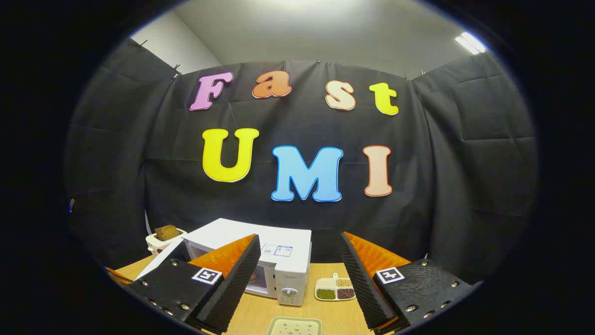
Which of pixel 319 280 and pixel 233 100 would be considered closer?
pixel 319 280

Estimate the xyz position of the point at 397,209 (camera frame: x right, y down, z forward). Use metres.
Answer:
(0.551, 0.261, 0.725)

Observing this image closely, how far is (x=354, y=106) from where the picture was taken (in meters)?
0.808

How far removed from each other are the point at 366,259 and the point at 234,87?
3.416ft

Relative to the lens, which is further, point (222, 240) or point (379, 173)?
point (379, 173)

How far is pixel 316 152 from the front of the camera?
2.545ft

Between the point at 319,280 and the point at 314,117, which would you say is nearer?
the point at 319,280

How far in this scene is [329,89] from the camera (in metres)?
0.817

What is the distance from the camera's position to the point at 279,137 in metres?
0.785

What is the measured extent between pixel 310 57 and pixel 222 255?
8.078 feet

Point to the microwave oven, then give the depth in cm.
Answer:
[277,250], 40.3 cm

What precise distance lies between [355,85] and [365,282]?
105.9 cm

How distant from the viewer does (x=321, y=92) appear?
81.5 cm

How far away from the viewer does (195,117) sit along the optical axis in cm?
75.8

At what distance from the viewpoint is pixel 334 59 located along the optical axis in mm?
1698

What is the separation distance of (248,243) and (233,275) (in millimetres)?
53

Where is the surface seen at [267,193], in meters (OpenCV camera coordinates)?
(-0.144, 0.141, 0.755)

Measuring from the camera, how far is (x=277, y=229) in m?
0.576
